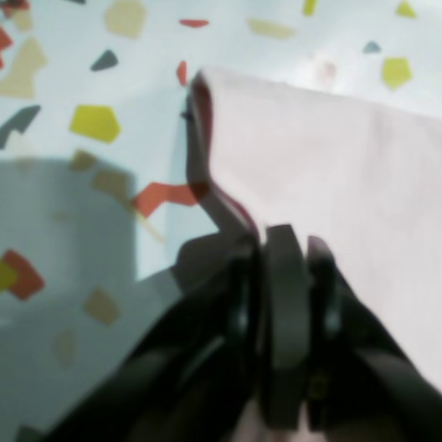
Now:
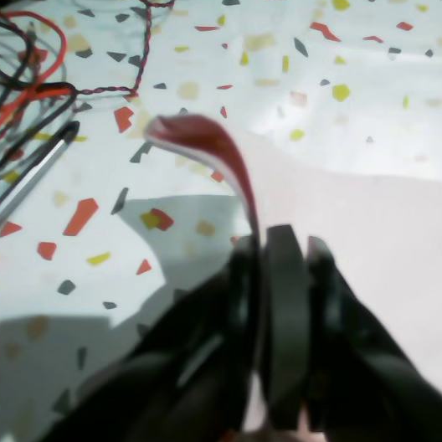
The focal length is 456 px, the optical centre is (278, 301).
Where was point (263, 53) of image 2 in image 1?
out of view
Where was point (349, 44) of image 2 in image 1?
out of view
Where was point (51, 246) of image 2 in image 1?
out of view
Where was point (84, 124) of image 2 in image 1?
out of view
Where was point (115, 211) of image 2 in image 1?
out of view
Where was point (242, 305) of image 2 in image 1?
on the gripper
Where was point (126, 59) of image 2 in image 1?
out of view
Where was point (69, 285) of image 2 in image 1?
out of view
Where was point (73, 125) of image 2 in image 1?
out of view
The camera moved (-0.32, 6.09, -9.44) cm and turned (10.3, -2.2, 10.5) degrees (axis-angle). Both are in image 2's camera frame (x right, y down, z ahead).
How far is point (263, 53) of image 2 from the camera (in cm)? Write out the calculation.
In image 1: out of view, so can't triangulate
Estimated depth ≈ 24.7 cm
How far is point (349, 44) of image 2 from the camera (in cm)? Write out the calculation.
In image 1: out of view, so can't triangulate
Estimated depth ≈ 25.4 cm
